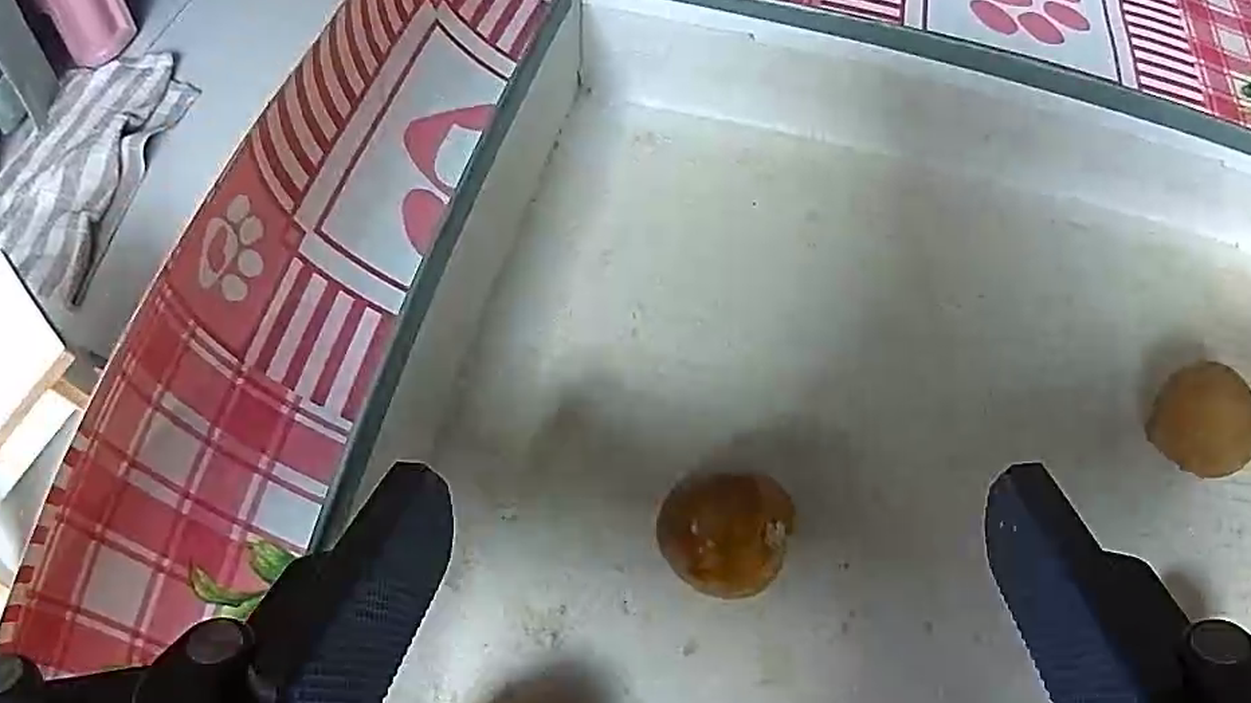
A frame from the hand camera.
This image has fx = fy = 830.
Can you estimate how far the shallow white tray at [862, 263] is from the brownish round fruit at [721, 523]? No need to be exact.

3 in

Work out how far the tan round fruit at [1206, 421] is from the camera's viewpoint.
[a] 4 in [b] 6 in

[b]

What's the distance from my viewpoint to the brownish round fruit at [721, 523]?
[a] 3 in [b] 5 in

[b]

